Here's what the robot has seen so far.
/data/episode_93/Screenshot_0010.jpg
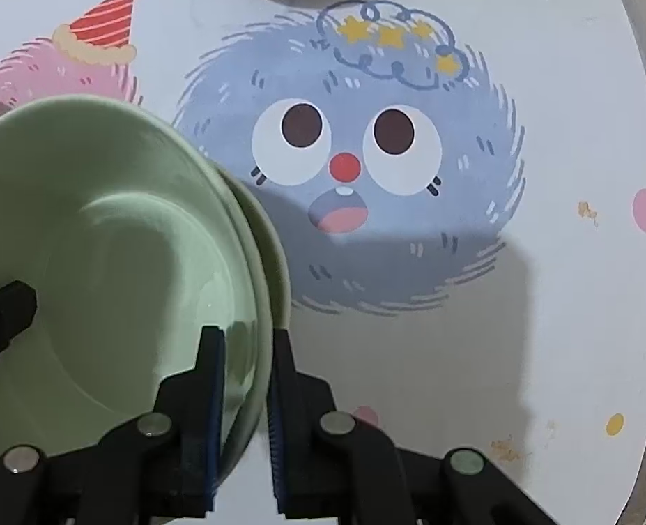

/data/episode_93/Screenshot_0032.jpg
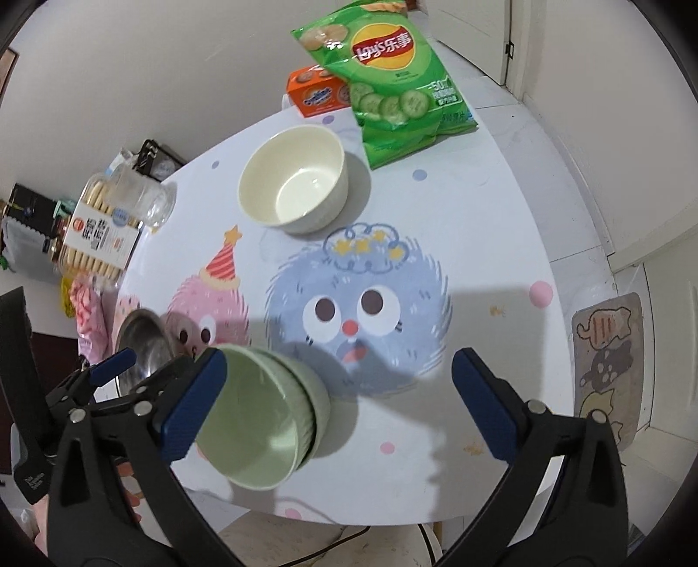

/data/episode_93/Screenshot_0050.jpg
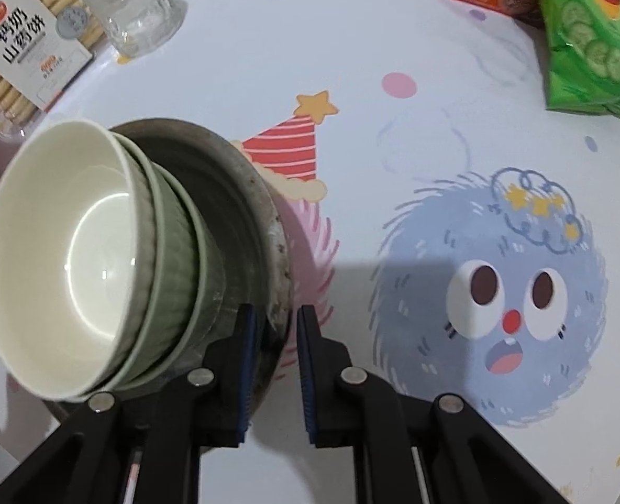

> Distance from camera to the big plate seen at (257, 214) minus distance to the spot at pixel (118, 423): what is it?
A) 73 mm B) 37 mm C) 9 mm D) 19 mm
A)
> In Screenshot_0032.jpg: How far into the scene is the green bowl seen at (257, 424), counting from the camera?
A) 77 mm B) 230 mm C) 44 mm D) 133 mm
B)
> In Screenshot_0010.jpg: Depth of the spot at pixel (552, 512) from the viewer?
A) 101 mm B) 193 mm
B)
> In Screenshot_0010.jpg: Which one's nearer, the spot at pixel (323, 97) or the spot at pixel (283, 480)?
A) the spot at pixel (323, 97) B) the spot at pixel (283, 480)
B)
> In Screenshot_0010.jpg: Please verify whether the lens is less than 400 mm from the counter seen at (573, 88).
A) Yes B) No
A)
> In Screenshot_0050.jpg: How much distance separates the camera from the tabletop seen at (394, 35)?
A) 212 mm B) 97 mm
A)
